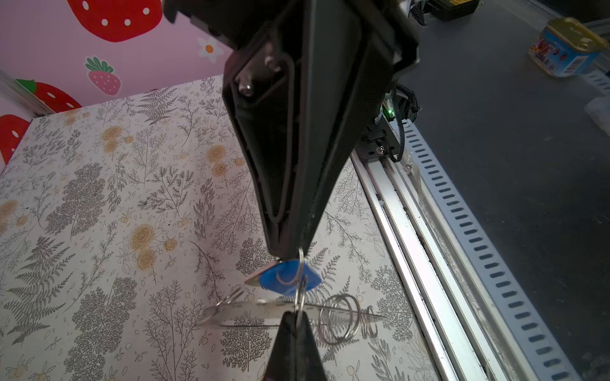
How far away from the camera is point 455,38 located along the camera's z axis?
1.650ft

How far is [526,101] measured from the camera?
0.397 m

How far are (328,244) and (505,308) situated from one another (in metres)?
0.221

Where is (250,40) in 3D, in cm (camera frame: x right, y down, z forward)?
(-1.8, -5.8, 8.3)

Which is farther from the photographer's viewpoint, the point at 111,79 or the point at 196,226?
the point at 111,79

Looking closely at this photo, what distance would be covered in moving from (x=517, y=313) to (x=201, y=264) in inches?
16.16

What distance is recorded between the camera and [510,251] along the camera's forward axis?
28.5 cm

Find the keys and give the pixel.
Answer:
(287,280)

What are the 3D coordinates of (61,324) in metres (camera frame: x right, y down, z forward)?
(-0.329, 0.163, 0.298)

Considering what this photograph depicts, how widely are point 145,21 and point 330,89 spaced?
62.8cm

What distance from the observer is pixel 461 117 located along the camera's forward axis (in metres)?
0.396

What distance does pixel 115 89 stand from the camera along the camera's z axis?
22.66 inches

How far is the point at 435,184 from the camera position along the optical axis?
0.338 m

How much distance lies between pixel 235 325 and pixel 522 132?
0.543m

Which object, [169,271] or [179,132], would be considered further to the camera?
[179,132]

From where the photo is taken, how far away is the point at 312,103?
0.217 feet

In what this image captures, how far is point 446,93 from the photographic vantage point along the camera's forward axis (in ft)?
1.402
